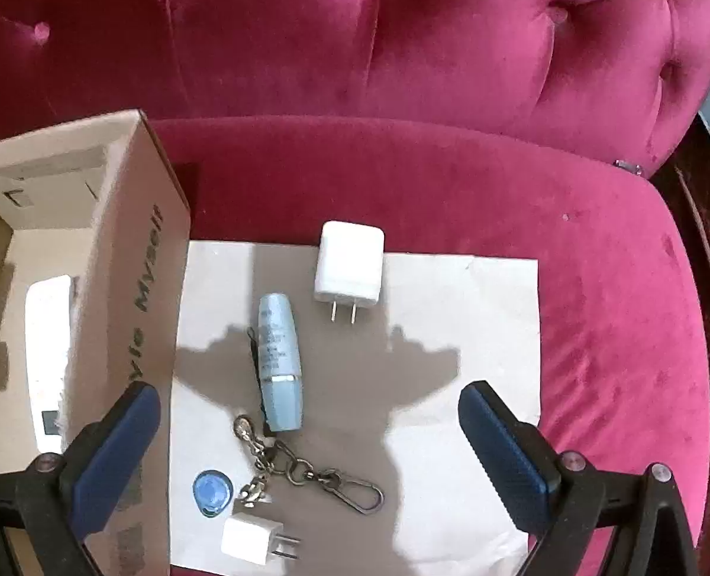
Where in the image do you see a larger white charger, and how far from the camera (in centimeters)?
(349,262), 23.7 centimeters

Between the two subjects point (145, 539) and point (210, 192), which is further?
point (210, 192)

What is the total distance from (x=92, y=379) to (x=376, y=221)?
0.736 feet

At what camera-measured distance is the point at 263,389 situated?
212mm

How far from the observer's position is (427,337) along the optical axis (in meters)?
0.249

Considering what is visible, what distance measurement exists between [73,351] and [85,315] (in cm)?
1.7

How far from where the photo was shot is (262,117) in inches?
13.10

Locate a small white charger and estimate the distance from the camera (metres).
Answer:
(254, 540), 0.171 metres

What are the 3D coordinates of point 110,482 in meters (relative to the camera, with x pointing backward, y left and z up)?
(-0.065, 0.058, -0.049)

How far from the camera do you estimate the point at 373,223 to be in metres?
0.281

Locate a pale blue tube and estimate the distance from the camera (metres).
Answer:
(280,362), 0.214 metres

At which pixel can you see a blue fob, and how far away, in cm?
(212,492), 20.0 cm

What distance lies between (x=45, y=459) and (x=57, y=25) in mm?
408

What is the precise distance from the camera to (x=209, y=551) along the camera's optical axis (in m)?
0.184

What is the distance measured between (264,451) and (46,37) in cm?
45.6

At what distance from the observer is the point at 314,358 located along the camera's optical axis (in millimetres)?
239

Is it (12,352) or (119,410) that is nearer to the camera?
(119,410)

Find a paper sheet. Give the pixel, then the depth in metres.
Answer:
(467, 295), 0.259 metres

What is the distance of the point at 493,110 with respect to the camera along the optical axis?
1.081ft

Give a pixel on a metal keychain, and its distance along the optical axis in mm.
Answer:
[312,471], 212 mm

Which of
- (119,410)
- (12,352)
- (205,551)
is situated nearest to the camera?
(119,410)

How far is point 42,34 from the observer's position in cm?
20.3

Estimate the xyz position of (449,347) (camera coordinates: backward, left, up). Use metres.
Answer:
(-0.248, -0.067, -0.042)
